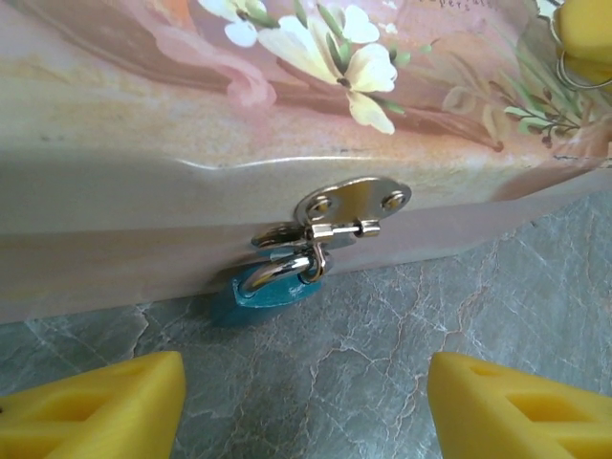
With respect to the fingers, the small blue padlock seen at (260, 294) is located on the left.
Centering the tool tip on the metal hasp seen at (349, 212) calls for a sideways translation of 0.008 m to the right.
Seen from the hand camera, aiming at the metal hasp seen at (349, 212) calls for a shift up.
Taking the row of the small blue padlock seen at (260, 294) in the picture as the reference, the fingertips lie below it.
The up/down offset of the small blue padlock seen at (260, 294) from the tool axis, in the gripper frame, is 0.015 m up.
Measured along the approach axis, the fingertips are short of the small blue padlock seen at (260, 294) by 0.010 m.
